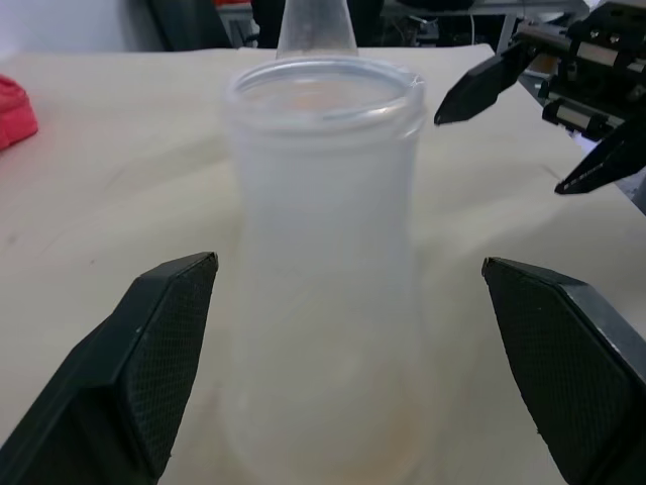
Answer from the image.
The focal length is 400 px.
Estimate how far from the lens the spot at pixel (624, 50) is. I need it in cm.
18.8 centimetres
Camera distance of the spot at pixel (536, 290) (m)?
0.078 metres
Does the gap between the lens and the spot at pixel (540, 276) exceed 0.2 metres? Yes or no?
no
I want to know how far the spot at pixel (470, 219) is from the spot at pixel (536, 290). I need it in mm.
183 millimetres
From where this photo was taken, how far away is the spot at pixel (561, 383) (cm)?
6.8 centimetres
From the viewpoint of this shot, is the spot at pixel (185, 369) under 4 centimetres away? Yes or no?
no
